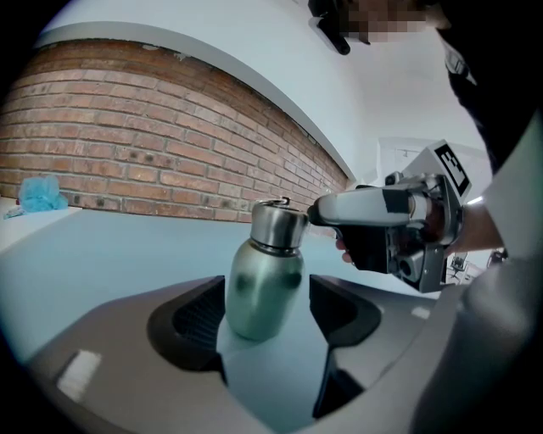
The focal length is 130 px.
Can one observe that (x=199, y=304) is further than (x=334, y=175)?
No

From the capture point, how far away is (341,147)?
0.906 m

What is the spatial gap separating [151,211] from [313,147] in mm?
1037

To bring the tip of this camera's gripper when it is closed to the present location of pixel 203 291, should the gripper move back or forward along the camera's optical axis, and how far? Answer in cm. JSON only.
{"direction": "back", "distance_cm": 4.9}

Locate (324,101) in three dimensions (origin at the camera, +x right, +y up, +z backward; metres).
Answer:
(0.363, 0.770, -0.652)

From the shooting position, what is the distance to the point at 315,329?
0.141 meters

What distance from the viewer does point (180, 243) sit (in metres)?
0.277

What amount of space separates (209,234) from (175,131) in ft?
1.290

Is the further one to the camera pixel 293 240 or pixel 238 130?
pixel 238 130

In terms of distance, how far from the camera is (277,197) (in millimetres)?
750

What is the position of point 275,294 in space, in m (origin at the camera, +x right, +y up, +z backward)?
(0.004, -0.062, -0.094)

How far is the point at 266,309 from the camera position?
0.362 ft

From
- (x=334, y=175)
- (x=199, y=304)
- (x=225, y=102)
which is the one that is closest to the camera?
(x=199, y=304)

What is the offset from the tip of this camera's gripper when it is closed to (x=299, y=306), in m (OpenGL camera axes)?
(0.040, -0.095, -0.075)

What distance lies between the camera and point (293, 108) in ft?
1.798

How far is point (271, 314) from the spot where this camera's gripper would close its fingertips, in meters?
0.044

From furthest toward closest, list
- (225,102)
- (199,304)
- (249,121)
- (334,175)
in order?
(334,175)
(249,121)
(225,102)
(199,304)

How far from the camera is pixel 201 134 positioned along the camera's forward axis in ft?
1.366

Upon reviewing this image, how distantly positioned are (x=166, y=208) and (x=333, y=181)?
1.331 metres

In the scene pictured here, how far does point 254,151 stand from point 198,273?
56.9 centimetres

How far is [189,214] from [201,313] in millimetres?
502

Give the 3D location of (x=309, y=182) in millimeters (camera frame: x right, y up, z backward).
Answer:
(296, 256, -935)

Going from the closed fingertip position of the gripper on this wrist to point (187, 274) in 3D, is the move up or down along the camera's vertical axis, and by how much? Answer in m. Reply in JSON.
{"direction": "down", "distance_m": 0.045}

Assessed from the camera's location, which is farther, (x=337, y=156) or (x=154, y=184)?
(x=337, y=156)

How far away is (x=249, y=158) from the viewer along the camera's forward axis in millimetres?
576

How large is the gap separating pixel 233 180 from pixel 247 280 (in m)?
0.527

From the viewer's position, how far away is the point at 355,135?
43.82 inches
